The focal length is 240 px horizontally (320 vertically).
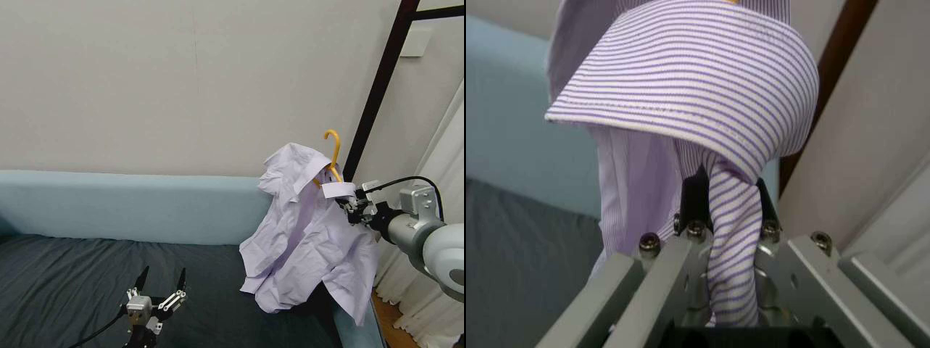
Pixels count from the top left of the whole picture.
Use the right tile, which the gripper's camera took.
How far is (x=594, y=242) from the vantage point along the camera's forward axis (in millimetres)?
761

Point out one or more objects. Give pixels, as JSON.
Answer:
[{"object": "striped fabric", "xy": [716, 108]}]

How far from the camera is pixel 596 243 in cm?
76.1
